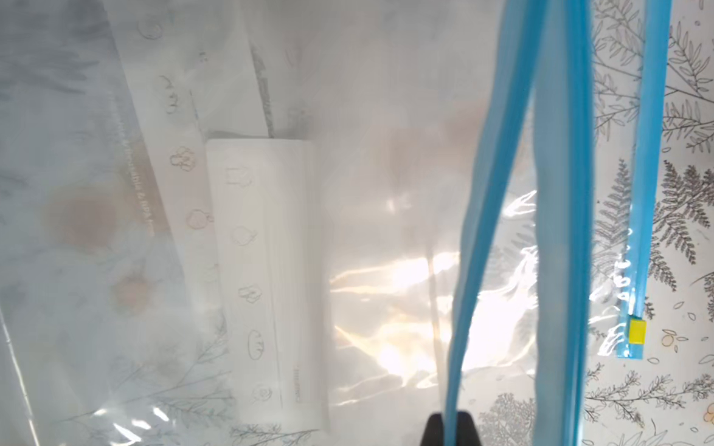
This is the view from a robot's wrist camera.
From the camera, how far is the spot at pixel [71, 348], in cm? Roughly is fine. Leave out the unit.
24

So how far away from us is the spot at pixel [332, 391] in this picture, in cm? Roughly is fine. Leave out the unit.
23

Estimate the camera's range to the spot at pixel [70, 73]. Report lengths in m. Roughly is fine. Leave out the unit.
0.20

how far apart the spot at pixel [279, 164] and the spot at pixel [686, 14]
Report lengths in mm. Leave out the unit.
207

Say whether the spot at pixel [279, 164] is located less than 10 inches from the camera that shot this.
Yes.

